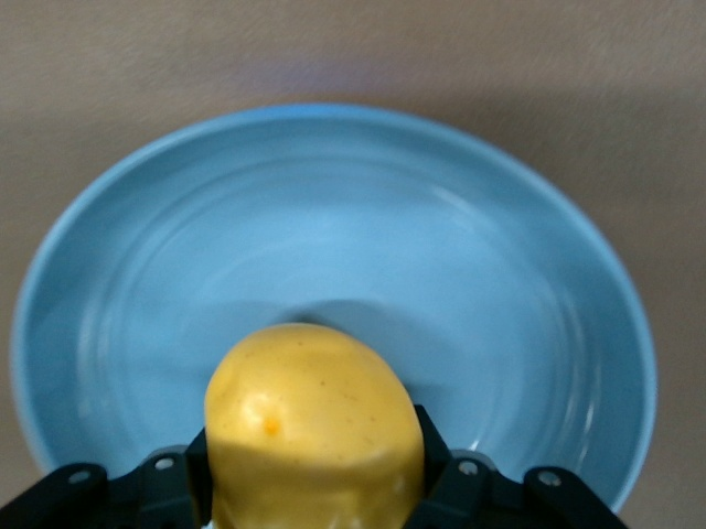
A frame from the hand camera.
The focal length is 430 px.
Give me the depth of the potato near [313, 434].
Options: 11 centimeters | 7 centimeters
11 centimeters

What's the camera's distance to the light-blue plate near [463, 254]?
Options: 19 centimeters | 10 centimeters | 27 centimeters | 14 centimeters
14 centimeters

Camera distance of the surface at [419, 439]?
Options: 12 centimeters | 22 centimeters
12 centimeters

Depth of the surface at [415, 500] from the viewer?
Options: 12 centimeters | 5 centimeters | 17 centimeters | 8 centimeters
12 centimeters

